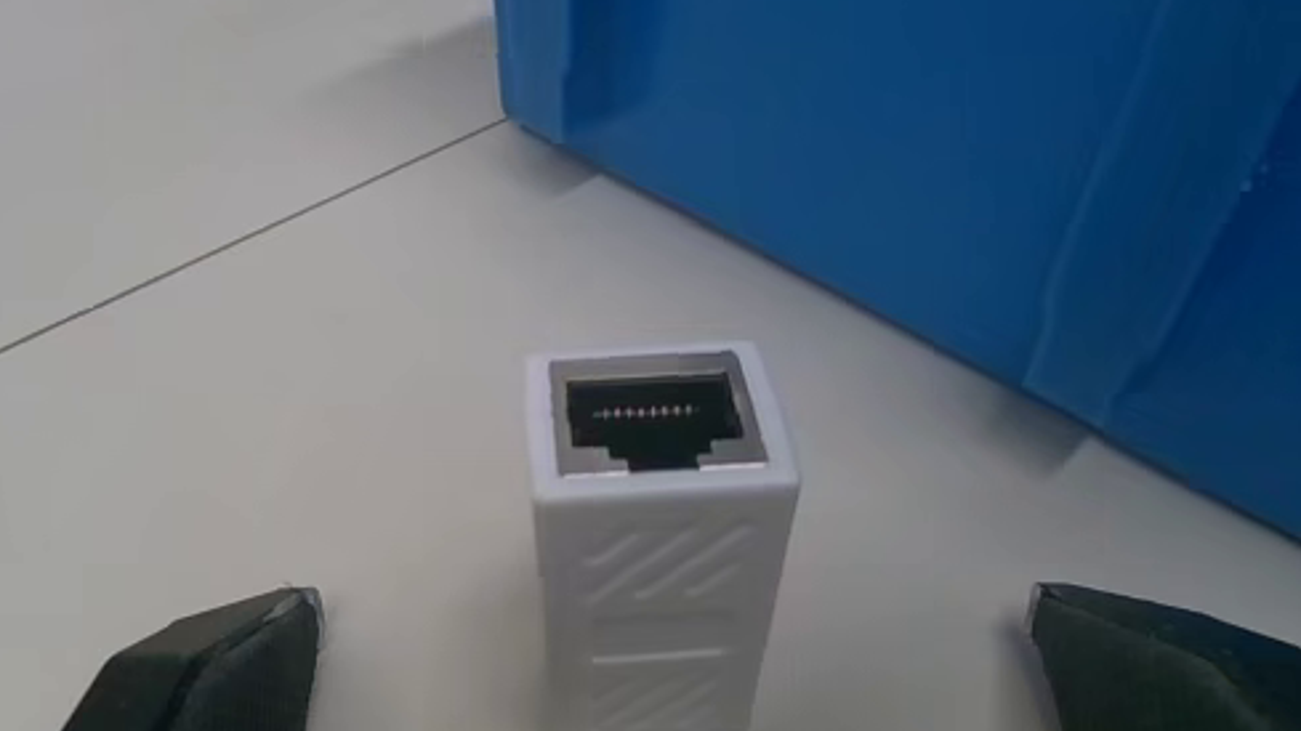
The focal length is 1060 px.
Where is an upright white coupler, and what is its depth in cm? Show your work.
Pixel: (658, 548)
Edges: (539, 553), (789, 539)
Apparent span = √((789 − 539)² + (553 − 539)²) = 250 px
Physical span ≈ 1.9 cm
Distance = focal length × physical span ÷ apparent span = 1060 × 1.9 ÷ 250 = 8.1 cm
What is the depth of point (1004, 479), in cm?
12.7
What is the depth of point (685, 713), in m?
0.096
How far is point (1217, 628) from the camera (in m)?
0.078
